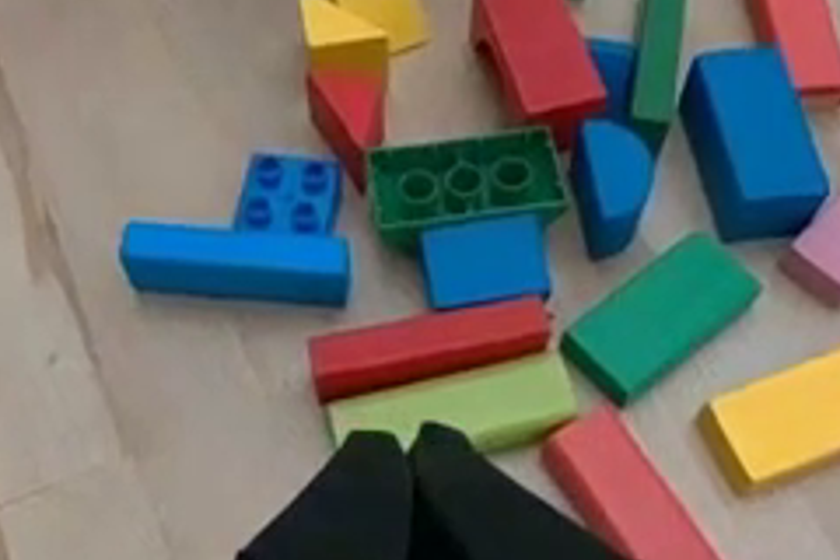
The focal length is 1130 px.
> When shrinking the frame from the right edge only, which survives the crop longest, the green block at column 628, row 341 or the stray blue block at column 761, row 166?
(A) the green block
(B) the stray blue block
A
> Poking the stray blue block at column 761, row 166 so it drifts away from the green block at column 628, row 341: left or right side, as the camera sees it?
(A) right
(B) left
B
